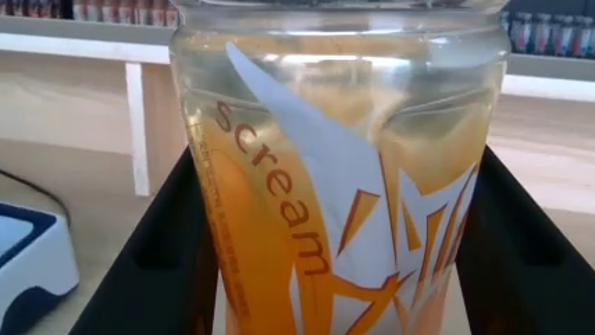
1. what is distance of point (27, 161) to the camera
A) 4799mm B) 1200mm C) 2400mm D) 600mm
D
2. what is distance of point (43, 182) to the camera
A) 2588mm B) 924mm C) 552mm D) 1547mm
C
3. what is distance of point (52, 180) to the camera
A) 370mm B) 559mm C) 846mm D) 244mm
B
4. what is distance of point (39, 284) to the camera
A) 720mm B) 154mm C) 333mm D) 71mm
C
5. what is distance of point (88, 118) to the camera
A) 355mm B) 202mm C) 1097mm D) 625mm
D
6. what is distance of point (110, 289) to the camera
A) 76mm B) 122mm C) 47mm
A
